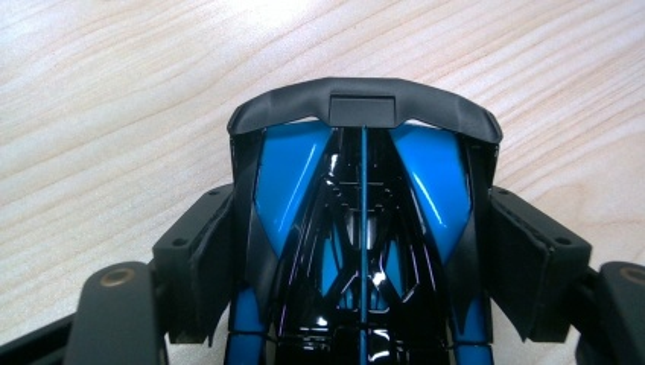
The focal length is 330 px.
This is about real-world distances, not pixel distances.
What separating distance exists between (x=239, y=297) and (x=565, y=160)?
0.118 m

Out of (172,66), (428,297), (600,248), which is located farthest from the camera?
(172,66)

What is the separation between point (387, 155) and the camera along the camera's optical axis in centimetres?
7.6

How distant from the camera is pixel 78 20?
0.439 feet

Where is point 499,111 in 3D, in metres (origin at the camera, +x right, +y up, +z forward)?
(0.066, 0.026, 0.122)

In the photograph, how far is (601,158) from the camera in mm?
116

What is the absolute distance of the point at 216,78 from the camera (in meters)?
0.125

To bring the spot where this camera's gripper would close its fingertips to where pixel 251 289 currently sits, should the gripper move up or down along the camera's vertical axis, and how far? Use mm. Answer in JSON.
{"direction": "down", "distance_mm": 17}

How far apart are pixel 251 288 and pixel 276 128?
0.037 metres

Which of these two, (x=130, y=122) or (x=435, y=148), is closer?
(x=435, y=148)

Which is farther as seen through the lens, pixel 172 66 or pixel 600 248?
pixel 172 66

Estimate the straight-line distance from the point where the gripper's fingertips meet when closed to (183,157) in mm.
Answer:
61

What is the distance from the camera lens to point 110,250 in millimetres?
105

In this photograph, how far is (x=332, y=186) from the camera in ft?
0.249

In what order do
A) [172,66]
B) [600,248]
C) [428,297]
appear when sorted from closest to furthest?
[428,297], [600,248], [172,66]

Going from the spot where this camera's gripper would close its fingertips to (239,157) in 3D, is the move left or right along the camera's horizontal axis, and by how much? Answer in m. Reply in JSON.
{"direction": "left", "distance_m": 0.030}

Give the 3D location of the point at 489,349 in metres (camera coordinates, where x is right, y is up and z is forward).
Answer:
(0.035, -0.035, 0.068)

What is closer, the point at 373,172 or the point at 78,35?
the point at 373,172

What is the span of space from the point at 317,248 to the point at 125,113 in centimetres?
9.4

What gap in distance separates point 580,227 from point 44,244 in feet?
0.575

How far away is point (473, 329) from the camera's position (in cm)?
6.9

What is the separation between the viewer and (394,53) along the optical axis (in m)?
0.129

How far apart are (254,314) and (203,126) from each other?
0.074 metres

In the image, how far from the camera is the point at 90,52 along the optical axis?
129 millimetres

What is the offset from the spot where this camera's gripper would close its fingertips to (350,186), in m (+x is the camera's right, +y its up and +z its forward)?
(-0.004, 0.006, -0.037)

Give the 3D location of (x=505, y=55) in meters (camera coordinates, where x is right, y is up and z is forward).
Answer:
(0.073, 0.050, 0.130)

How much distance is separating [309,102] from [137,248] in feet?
0.245
